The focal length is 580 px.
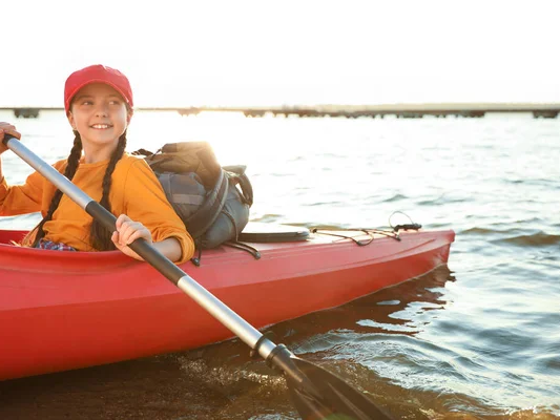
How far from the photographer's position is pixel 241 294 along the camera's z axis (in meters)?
3.71

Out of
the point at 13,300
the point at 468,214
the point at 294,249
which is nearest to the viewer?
the point at 13,300

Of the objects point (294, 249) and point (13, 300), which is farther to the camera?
point (294, 249)

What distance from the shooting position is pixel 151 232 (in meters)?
3.02

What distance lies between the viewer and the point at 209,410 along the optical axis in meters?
3.09

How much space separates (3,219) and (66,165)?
563cm

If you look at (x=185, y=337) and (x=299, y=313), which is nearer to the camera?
(x=185, y=337)

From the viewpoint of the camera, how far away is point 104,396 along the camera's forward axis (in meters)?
3.15

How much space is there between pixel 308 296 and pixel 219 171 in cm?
124

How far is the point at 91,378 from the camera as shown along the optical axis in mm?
3298

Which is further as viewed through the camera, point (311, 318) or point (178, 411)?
point (311, 318)

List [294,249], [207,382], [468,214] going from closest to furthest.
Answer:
[207,382] → [294,249] → [468,214]

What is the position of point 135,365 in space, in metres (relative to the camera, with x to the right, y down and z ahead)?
(-0.88, 0.94, 3.49)

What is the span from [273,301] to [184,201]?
103 cm

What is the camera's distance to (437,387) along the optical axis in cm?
342

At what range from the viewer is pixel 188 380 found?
3.41 m

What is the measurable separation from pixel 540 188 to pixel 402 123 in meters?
68.6

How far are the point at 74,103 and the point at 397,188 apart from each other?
9.88 m

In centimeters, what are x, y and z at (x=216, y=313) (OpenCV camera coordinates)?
(-27, 44, 247)

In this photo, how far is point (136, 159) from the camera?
123 inches

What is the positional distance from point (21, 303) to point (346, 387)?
1.61m

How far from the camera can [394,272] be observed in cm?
514

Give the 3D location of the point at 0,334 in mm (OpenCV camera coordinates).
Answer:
(-1371, 611, 2822)
